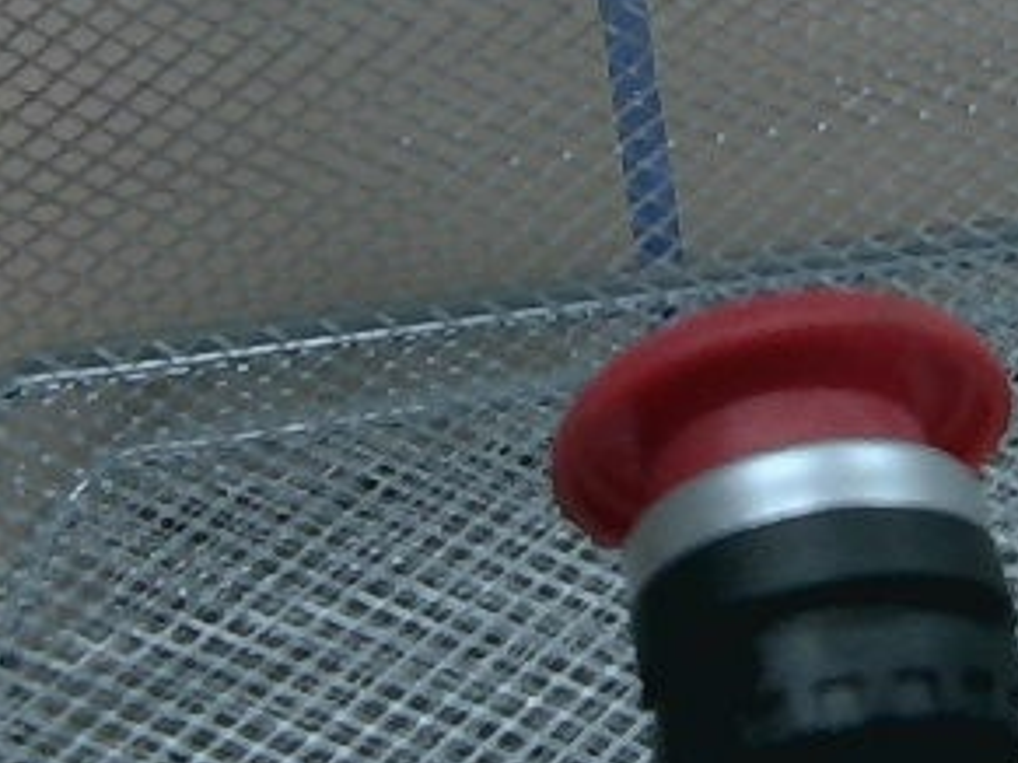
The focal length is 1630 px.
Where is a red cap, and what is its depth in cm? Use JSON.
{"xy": [785, 369], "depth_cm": 15.6}
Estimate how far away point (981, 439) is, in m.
0.17
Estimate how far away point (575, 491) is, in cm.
16.6
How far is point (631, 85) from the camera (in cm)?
34.8
